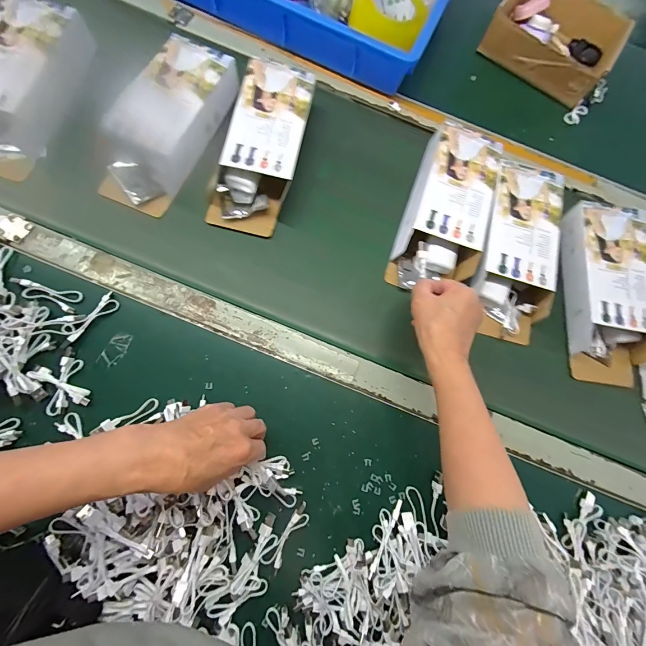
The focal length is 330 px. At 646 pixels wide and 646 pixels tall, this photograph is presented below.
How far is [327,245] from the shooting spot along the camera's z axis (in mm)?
507

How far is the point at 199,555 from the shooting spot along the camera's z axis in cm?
34.3

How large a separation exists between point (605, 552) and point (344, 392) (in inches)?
13.86

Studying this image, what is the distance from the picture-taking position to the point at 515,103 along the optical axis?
0.589m

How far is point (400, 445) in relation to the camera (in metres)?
0.415

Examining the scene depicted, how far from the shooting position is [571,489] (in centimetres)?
42.3

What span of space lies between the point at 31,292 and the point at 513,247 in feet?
2.017

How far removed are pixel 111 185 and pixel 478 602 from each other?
60.7 centimetres

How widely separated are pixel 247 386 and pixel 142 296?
179 mm

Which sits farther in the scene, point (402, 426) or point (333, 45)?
point (333, 45)

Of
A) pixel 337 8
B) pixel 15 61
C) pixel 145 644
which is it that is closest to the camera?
pixel 145 644

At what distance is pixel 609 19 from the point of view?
0.622 metres

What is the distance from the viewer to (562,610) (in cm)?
23.0

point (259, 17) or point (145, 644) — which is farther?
point (259, 17)

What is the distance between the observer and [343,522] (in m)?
0.382

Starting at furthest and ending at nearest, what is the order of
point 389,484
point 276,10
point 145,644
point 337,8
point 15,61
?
point 337,8 > point 276,10 > point 15,61 > point 389,484 > point 145,644

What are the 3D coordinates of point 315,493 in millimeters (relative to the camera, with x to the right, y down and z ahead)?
(-8, 200, 389)

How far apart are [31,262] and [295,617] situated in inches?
20.30

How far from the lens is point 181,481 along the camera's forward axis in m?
0.269

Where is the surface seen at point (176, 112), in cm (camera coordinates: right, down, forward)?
(-19.9, -28.5, 45.0)

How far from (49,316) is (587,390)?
75.3 centimetres

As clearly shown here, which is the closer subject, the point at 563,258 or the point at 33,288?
the point at 33,288

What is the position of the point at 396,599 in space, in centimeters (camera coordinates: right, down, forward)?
(7.8, 29.4, 35.3)
